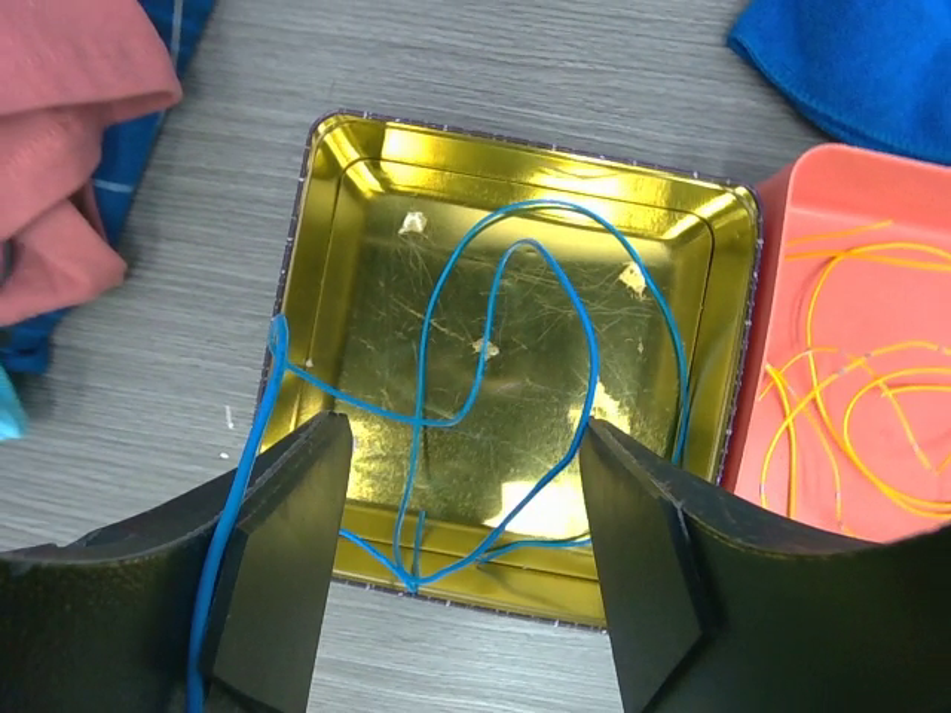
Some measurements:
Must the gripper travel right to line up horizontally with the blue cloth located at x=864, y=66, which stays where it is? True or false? True
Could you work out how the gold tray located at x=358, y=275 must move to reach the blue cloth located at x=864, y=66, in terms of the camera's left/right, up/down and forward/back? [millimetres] 208 mm to the right; 81 mm up; 29 mm back
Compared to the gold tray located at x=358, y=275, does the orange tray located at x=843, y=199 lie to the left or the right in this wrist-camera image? Right
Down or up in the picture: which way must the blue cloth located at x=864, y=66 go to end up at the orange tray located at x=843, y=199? Down
